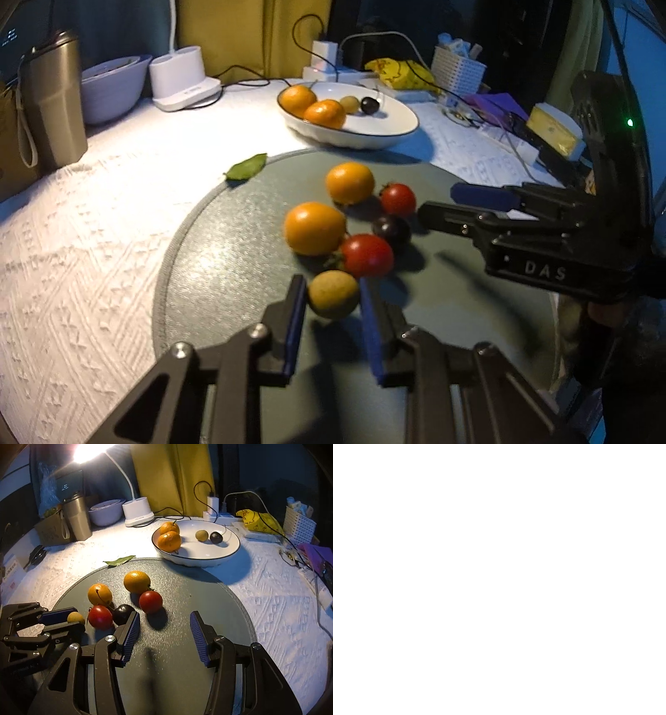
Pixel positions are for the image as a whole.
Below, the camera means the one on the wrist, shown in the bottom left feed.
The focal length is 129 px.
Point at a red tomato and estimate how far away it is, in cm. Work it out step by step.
Pixel: (150, 601)
Opposite edges: (140, 608), (160, 595)
Span in the image = sqrt((160 - 140)^2 + (608 - 595)^2) = 24 px
True span ≈ 2.7 cm
Depth = focal length * true span / span in the image = 129 * 2.7 / 24 = 14.5 cm
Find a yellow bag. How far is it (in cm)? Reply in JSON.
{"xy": [257, 521], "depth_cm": 23.8}
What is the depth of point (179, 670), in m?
0.10
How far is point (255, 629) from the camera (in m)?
0.12
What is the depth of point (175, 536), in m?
0.21
